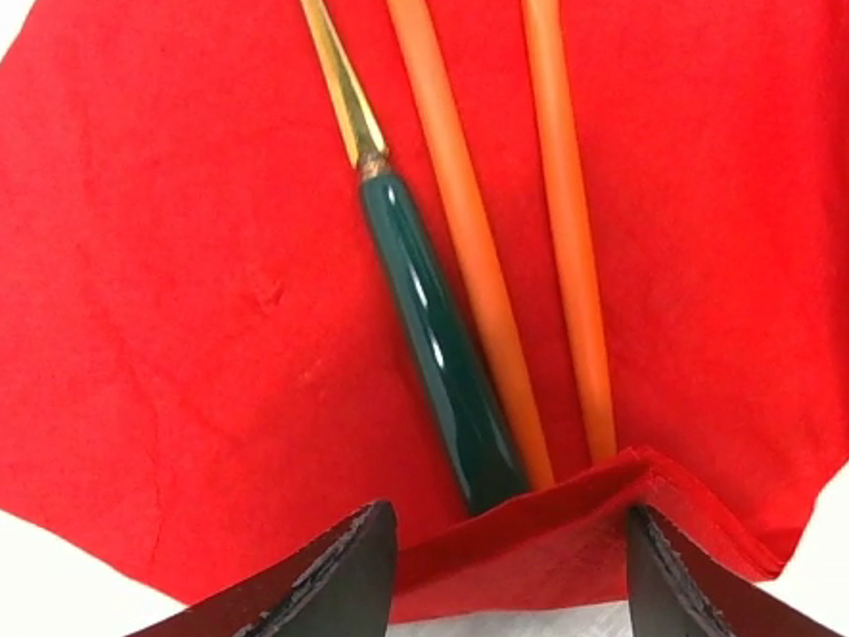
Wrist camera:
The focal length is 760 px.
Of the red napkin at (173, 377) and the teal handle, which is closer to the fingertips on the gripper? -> the teal handle
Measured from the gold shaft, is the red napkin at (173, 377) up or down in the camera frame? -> down
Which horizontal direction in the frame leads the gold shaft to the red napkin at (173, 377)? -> left
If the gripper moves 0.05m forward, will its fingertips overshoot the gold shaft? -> nope
